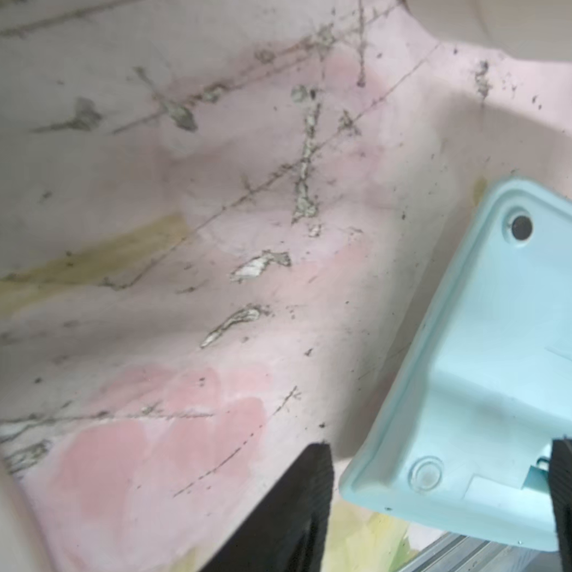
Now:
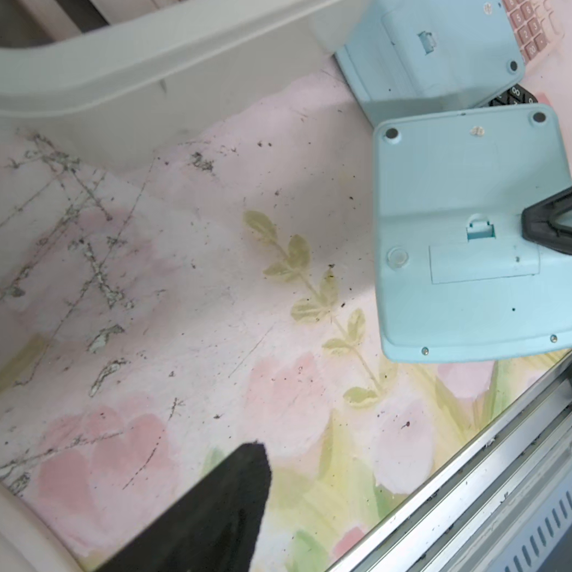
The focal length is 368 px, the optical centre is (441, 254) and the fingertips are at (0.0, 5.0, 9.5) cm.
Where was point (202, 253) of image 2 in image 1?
[419, 204]
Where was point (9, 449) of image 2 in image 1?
[37, 393]
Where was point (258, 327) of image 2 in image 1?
[414, 329]
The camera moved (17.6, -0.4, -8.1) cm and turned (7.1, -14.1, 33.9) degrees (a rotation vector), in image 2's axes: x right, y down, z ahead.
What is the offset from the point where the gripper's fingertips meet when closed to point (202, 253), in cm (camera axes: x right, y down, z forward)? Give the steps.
In image 1: (419, 204)
Lens distortion: small
With the camera's turn undone = (419, 204) rotated by (-7.1, 14.1, -33.9) degrees = (494, 242)
Shift in x = 494 - 202 = 292 px
Pixels from centre = 494 - 441 = 53 px
Depth = (focal length * move right - pixels from centre * move ahead) / shift = (368 * 17.6 - 53 * (-8.1)) / 292 = (6476.8 - (-429.3)) / 292 = 6906.1 / 292 = 23.7 cm
Right of the camera = (x - centre x) * depth / focal length = (202 - 441) * 23.7 / 368 = -15.4 cm
Down from the camera = (y - centre y) * depth / focal length = (253 - 254) * 23.7 / 368 = -0.1 cm
Offset = (right, down, depth) - fingertips = (-15.4, -0.1, 23.7) - (0.0, 5.0, 9.5) = (-15.4, -5.1, 14.2) cm
Would closing now pinch that exact spot? no
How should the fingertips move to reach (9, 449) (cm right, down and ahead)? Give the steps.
In image 1: (37, 393)
Lens distortion: small
With the camera's turn undone = (37, 393) rotated by (-7.1, 14.1, -33.9) degrees = (303, 579)
Shift in x = 303 - 9 = 294 px
Pixels from centre = 303 - 441 = -138 px
Depth = (focal length * move right - pixels from centre * move ahead) / shift = (368 * 17.6 - (-138) * (-8.1)) / 294 = (6476.8 - 1117.8) / 294 = 5359 / 294 = 18.2 cm
Right of the camera ~ -21.4 cm
Down from the camera ~ 9.1 cm
Offset = (right, down, depth) - fingertips = (-21.4, 9.1, 18.2) - (0.0, 5.0, 9.5) = (-21.4, 4.1, 8.7) cm
Would closing now pinch that exact spot? no
